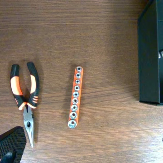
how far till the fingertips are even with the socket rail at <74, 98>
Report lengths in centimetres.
~17.0 centimetres
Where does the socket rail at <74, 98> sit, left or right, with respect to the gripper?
left
